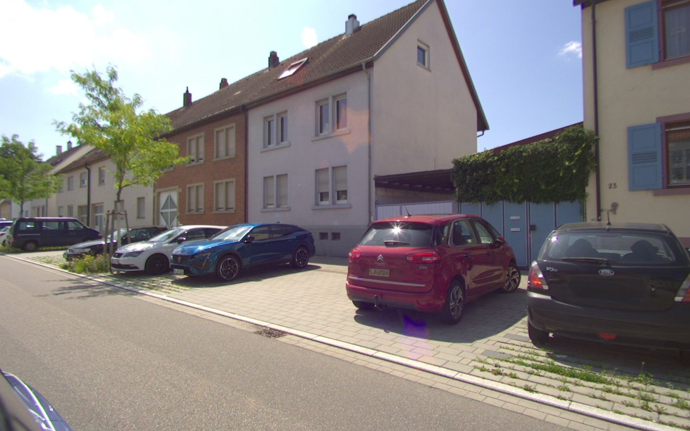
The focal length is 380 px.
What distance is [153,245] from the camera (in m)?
11.3

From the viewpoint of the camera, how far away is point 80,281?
10.3 metres

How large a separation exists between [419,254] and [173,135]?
76.6ft

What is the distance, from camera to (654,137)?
9026 mm

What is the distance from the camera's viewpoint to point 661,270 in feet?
12.2

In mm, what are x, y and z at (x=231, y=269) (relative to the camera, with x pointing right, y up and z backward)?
(-3007, -1402, -9975)

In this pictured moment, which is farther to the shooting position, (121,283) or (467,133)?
(467,133)

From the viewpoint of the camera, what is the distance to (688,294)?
3.54 meters

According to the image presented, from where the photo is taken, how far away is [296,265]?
11.9m

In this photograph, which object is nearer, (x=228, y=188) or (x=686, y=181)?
(x=686, y=181)

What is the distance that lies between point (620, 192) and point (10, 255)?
26743 millimetres

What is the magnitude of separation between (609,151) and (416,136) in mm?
7889

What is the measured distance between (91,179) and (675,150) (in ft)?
132

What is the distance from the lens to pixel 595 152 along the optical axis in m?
9.74

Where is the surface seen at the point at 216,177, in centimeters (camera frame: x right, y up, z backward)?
(-722, 211, -2114)

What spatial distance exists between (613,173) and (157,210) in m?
25.9

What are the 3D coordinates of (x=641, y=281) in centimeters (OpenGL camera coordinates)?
(289, -63, -374)

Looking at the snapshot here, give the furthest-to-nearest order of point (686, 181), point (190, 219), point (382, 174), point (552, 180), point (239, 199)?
1. point (190, 219)
2. point (239, 199)
3. point (382, 174)
4. point (552, 180)
5. point (686, 181)

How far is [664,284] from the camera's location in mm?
3649

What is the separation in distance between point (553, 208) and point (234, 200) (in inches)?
590

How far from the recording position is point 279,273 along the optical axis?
36.0 ft

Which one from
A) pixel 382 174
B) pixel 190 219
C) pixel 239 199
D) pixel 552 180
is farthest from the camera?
pixel 190 219
